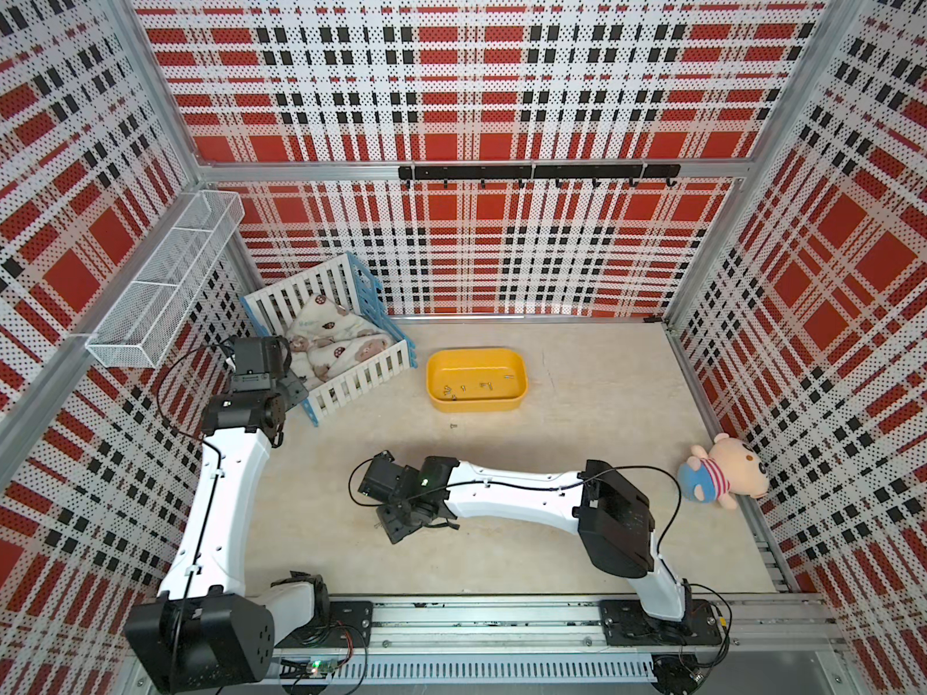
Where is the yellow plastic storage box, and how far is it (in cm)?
(459, 380), 108.9 cm
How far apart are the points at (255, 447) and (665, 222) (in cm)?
103.2
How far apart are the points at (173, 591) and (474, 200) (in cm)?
90.1
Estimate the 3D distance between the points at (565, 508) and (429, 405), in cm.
59.1
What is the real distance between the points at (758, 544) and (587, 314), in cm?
69.2
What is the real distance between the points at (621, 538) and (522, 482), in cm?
12.6
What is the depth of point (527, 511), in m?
0.513
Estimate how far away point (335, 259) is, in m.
1.114
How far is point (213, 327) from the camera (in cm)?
100.5
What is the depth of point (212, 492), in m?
0.447
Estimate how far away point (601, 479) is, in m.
0.489
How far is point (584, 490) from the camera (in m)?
0.496
